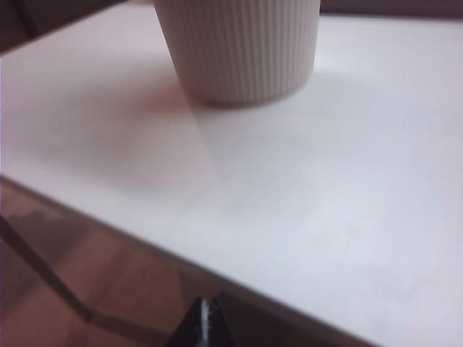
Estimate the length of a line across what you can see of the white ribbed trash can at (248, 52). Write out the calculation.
Real size: about 18.1 cm
Edge pixels: (170, 52), (314, 52)
Apparent size = 314 - 170 = 144 px
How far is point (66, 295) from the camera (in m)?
0.961
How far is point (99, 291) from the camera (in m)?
1.098
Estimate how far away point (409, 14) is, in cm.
56.4
